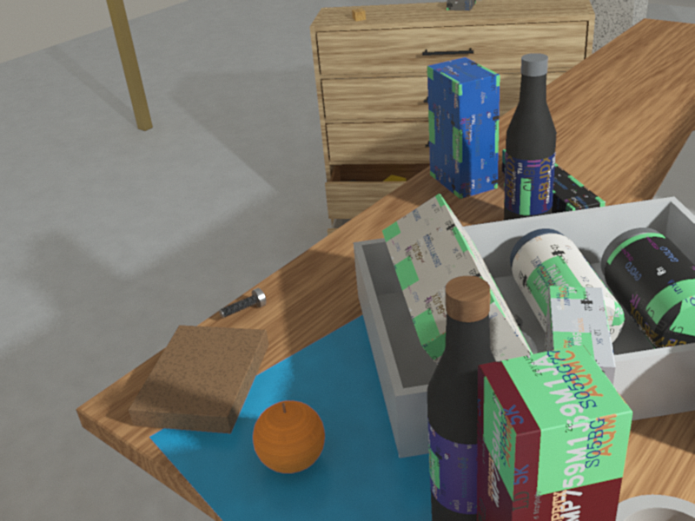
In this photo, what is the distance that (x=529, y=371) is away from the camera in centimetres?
48.5

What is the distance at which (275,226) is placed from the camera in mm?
2909

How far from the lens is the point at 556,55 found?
2.300 meters

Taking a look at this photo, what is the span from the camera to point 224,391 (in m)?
0.765

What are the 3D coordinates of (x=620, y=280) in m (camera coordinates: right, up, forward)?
(0.285, -0.020, 0.811)

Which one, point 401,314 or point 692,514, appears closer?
point 692,514

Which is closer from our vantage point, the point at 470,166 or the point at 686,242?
the point at 686,242

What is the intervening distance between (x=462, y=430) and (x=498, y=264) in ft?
1.293

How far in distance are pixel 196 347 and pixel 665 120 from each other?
2.858 ft

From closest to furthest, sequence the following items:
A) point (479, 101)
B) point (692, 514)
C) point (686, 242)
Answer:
1. point (692, 514)
2. point (686, 242)
3. point (479, 101)

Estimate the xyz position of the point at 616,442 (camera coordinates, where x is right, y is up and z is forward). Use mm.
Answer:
(160, -108, 460)

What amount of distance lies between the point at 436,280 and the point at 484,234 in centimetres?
18.4

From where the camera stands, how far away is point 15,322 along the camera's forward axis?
2.521 metres

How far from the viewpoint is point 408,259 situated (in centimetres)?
77.9

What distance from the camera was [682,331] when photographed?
2.441 ft

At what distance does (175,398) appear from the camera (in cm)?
76.1

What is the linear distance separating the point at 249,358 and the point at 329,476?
168mm

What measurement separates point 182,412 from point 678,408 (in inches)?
18.32

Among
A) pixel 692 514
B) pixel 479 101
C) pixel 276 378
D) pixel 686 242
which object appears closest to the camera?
pixel 692 514

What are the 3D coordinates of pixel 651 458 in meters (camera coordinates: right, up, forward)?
(0.266, -0.174, 0.678)

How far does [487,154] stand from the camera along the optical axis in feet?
3.551

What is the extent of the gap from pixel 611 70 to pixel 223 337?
3.287 feet

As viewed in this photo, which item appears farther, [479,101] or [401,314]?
[479,101]
